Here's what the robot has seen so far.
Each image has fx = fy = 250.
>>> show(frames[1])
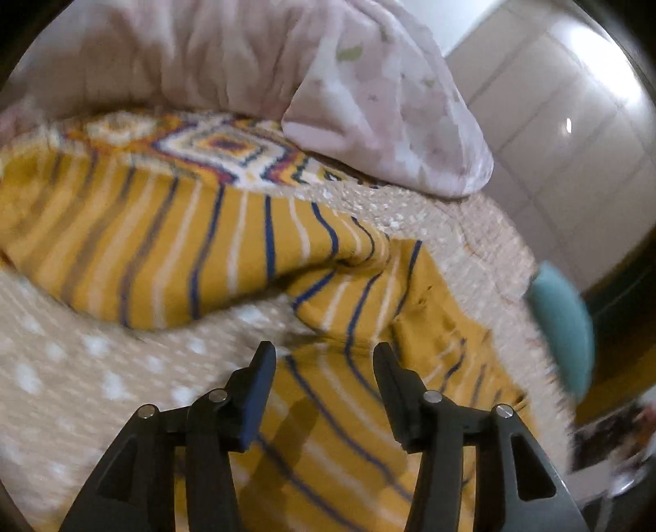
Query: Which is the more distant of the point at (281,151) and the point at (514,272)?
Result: the point at (514,272)
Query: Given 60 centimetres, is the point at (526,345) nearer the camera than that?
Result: yep
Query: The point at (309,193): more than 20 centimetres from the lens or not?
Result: yep
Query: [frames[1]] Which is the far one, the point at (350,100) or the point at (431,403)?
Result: the point at (350,100)
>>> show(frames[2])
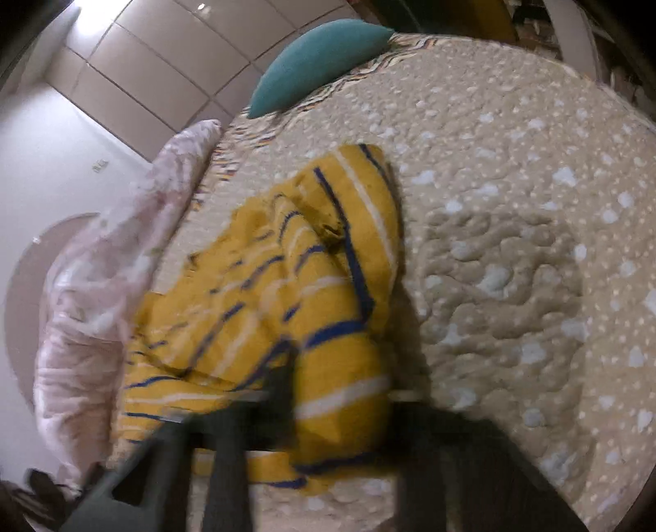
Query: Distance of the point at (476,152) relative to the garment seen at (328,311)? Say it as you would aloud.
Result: fifteen centimetres
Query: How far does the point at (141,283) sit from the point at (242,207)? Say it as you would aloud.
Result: forty-six centimetres
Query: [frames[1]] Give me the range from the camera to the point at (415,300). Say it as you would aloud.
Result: twenty centimetres
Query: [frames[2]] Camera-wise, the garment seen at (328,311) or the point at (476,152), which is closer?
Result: the garment seen at (328,311)
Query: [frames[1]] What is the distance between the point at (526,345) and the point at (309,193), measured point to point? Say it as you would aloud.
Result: forty-six centimetres
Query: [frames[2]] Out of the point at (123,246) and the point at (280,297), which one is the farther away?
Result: the point at (123,246)
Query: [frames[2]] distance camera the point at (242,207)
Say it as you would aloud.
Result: twenty-two centimetres
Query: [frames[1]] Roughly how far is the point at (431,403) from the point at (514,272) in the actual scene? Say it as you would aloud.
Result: sixty-nine centimetres
